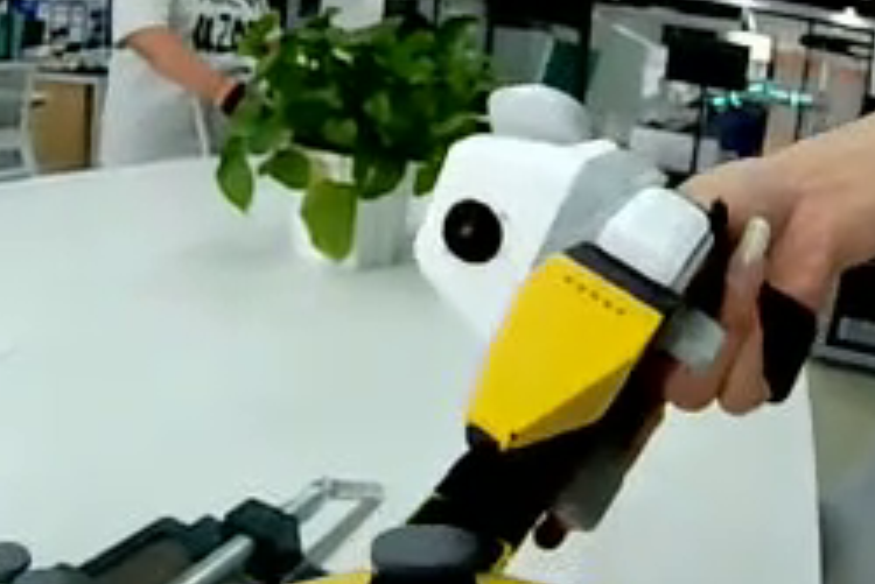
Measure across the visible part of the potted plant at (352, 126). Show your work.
Physical size ≈ 25.9 cm
Edge pixels: (327, 255), (374, 22)
Apparent size = √((374 - 327)² + (255 - 22)²) = 238 px
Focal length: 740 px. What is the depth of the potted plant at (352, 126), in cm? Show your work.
Depth = focal length × physical size / apparent size = 740 × 25.9 / 238 = 80.5 cm
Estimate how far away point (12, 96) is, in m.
2.75
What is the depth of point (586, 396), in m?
0.14
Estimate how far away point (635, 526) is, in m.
0.39
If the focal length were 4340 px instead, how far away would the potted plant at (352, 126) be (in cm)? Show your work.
Depth = focal length × physical size / apparent size = 4340 × 25.9 / 238 = 472.3 cm
